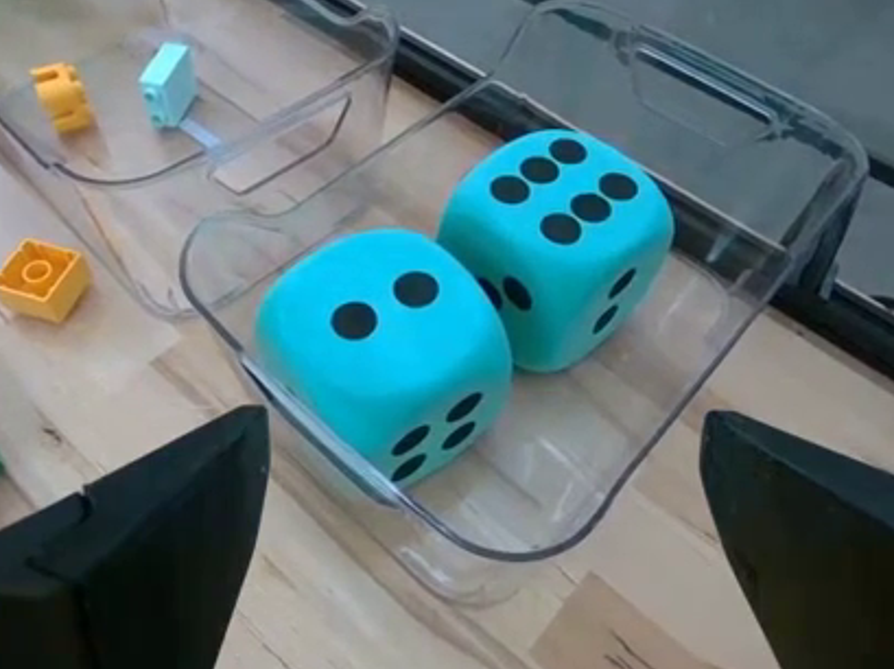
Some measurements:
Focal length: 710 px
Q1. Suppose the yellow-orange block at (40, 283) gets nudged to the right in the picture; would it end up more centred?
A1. Yes

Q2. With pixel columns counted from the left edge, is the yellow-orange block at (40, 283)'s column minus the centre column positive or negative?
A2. Negative

